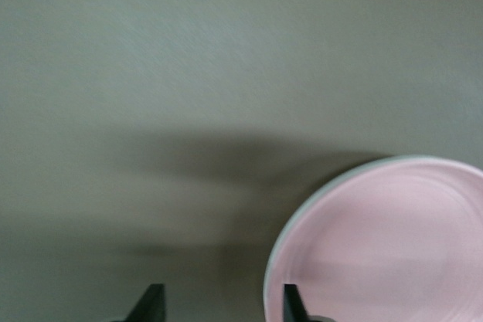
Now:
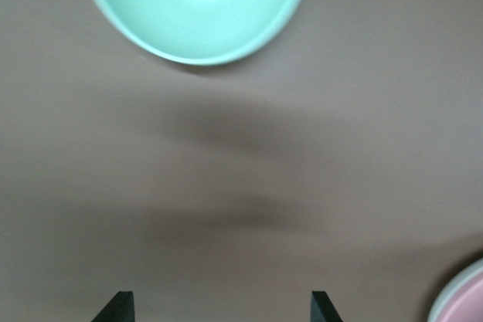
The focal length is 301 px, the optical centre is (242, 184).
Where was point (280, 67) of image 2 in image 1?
out of view
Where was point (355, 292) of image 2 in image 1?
[155, 259]
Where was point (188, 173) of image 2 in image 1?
out of view
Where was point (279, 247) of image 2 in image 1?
[20, 198]
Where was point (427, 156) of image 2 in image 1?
[197, 38]
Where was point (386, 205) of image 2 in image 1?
[158, 121]
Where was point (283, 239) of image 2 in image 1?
[22, 185]
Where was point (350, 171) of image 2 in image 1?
[87, 69]
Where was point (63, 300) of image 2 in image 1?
out of view
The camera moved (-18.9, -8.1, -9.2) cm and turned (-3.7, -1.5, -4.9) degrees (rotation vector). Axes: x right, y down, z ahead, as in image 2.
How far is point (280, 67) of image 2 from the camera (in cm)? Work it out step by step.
Same point in image 1: out of view, so can't triangulate
Estimated depth ≈ 24.8 cm
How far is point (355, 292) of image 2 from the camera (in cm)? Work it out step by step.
Same point in image 1: (155, 259)
Lens distortion: small
Without the rotation = (155, 259) rotated by (3.7, 1.5, 4.9) degrees = (159, 231)
Parallax in x = 159 - 355 = -196 px
Pixels from centre = 159 - 242 = -83 px
Depth = (focal length × move right - pixels from centre × move ahead) / parallax = (301 × (-18.9) - (-83) × (-9.2)) / (-196) = (-5688.9 - 763.6) / (-196) = -6452.5 / (-196) = 32.9 cm
